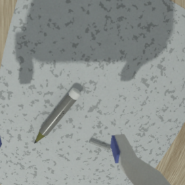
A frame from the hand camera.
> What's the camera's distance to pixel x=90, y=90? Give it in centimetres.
Roughly 20.1 centimetres.
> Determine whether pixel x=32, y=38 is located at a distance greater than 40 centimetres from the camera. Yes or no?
No.
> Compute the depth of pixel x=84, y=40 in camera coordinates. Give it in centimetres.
Roughly 17.9 centimetres.
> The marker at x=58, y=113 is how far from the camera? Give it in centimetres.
Roughly 19.3 centimetres.
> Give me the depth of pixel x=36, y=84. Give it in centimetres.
Roughly 19.0 centimetres.
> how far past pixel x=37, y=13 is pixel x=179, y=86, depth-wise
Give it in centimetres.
Roughly 5.3 centimetres.
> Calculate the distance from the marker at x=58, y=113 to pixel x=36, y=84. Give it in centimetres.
Roughly 4.0 centimetres.
